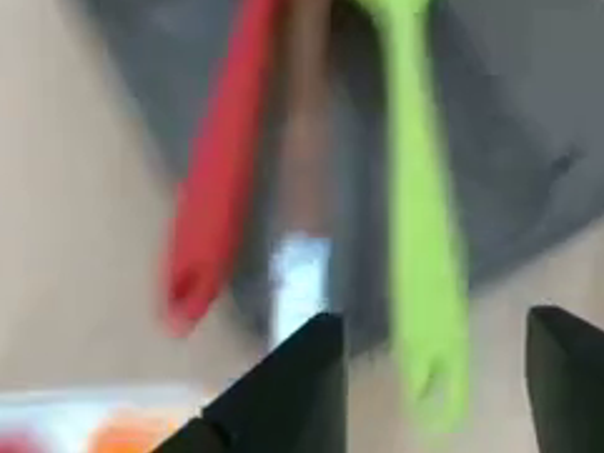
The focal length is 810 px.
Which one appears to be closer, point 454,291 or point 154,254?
point 454,291

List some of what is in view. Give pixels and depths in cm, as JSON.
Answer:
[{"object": "grey bin", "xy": [565, 23], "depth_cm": 30.1}, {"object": "brown wooden spoon", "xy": [307, 36], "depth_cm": 24.9}, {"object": "red spoon", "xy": [229, 113], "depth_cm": 22.3}, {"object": "green spoon", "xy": [409, 166], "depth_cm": 20.9}]

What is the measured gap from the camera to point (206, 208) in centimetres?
20.8

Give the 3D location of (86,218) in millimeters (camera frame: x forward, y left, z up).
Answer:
(278, 72, 3)

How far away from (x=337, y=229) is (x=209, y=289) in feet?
0.275

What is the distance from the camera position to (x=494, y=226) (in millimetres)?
282

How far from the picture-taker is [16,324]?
0.270 metres

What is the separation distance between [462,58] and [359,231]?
77 mm

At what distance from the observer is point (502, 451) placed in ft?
0.874

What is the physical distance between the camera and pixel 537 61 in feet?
0.974

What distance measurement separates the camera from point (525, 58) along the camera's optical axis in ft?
0.975

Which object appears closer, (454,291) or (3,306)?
(454,291)

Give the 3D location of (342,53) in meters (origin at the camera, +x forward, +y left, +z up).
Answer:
(0.287, -0.015, 0.061)

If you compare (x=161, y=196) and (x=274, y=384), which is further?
(x=161, y=196)

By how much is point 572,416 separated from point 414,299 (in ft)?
0.332

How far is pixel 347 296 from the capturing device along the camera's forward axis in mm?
270

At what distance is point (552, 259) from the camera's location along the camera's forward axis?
281 millimetres
